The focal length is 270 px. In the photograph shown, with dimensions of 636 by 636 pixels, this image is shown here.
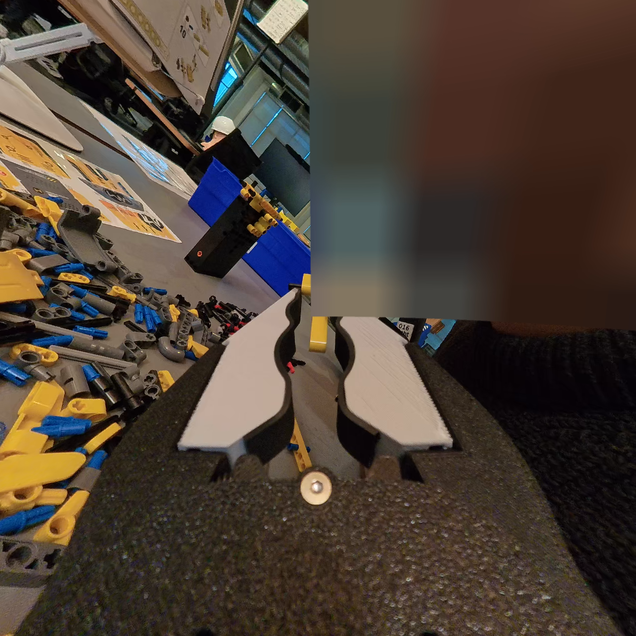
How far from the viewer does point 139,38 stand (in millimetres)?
269

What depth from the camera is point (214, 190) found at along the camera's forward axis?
1.684 ft

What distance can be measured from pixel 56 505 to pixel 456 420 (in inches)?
5.29

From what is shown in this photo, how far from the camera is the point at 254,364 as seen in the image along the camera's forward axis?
8.6 centimetres

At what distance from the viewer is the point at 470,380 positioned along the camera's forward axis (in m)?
0.246

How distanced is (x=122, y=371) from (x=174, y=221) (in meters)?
0.325

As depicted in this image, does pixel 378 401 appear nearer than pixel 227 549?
No

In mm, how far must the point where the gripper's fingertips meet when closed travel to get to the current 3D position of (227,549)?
122

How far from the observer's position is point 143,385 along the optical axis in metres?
0.149

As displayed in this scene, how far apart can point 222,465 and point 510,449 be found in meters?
0.067

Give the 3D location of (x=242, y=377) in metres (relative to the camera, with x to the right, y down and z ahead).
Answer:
(-0.023, 0.018, 0.081)

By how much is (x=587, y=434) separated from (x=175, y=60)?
20.54 inches

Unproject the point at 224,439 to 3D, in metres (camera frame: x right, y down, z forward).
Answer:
(-0.023, 0.029, 0.064)

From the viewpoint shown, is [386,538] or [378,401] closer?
[386,538]

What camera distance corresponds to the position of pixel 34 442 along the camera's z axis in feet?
0.316

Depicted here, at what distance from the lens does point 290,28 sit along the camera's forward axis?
1.827 meters

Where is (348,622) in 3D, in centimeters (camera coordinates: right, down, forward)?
(0.4, 4.3, 3.8)

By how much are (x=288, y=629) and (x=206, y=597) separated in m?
0.013

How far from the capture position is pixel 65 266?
16.8cm

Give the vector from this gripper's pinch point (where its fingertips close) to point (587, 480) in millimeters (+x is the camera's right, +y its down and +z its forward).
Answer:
(158, 110, 4)

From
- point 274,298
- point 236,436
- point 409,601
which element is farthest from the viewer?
point 274,298

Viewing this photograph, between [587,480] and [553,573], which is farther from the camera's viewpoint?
[587,480]

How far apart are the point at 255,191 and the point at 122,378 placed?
23.1cm

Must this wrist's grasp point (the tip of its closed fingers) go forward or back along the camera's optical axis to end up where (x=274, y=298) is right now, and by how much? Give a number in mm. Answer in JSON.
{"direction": "forward", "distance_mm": 350}

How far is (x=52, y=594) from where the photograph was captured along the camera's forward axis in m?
0.042

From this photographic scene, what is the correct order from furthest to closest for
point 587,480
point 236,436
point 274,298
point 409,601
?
1. point 274,298
2. point 587,480
3. point 236,436
4. point 409,601

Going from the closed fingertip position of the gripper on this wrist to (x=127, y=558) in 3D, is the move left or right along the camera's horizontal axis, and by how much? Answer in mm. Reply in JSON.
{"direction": "left", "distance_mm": 31}
